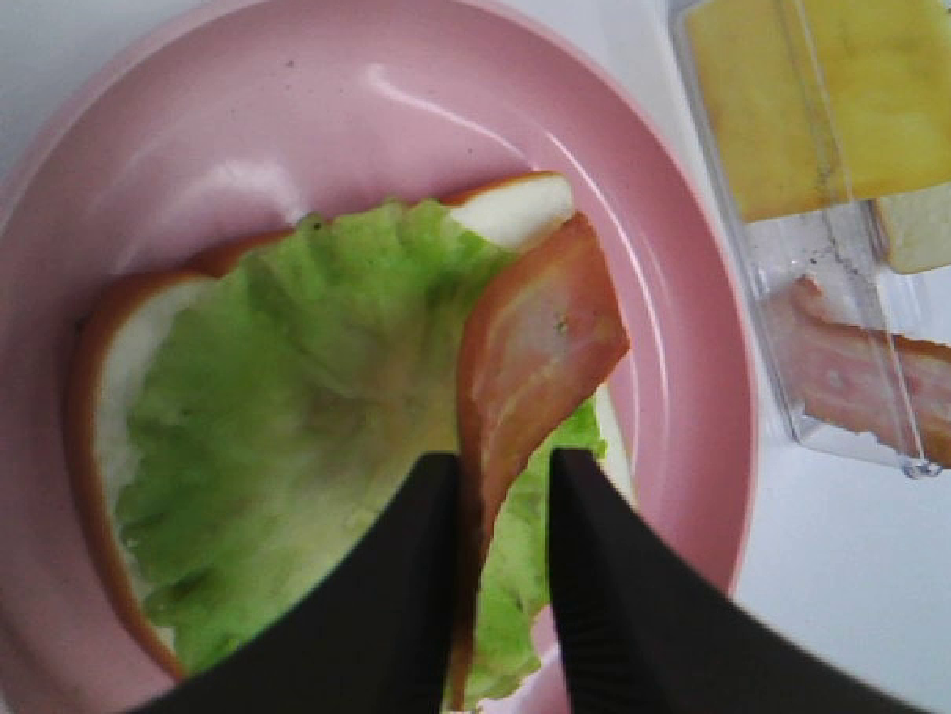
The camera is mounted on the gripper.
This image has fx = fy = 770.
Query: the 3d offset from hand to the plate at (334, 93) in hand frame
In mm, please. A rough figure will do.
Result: Move the gripper 39 mm to the left, 53 mm up and 94 mm forward.
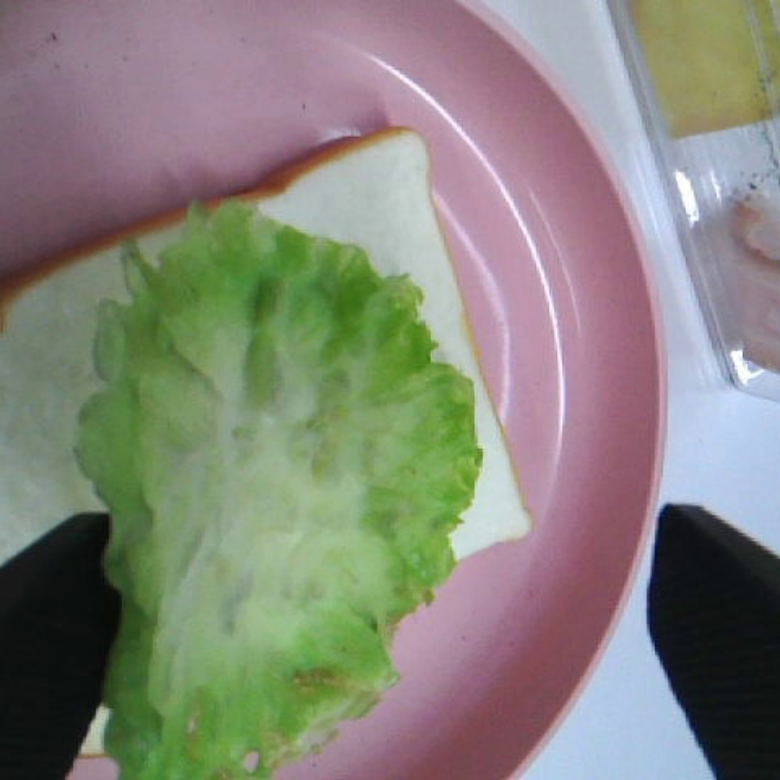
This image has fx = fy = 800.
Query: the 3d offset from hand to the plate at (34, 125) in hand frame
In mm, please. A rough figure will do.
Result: Move the gripper 67 mm to the left, 58 mm up and 62 mm forward.
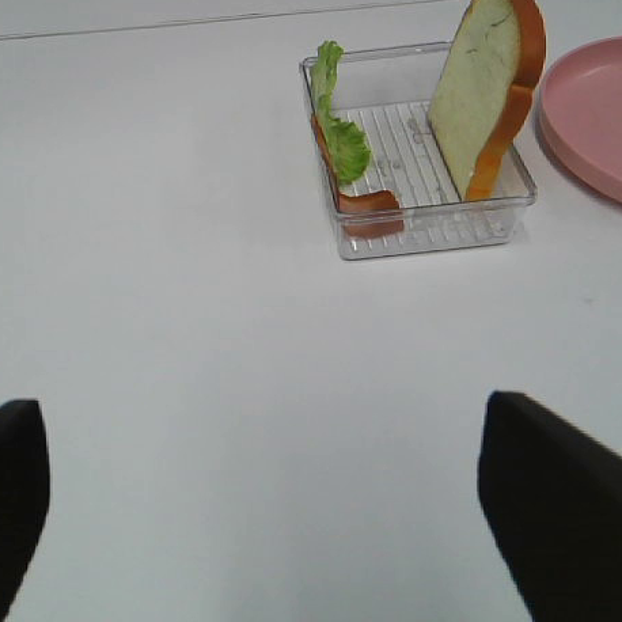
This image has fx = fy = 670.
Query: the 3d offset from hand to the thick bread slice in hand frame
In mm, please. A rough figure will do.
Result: Move the gripper 157 mm to the right, 15 mm up and 368 mm forward.
